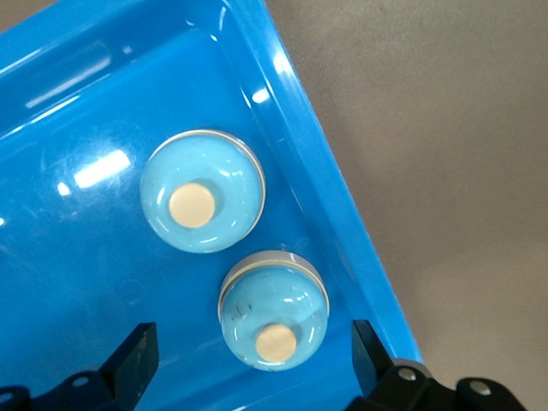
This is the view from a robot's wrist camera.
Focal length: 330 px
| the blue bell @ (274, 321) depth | 163 mm. |
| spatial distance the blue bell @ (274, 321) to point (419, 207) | 106 mm. |
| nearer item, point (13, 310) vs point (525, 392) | Point (13, 310). |
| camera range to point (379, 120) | 180 mm. |
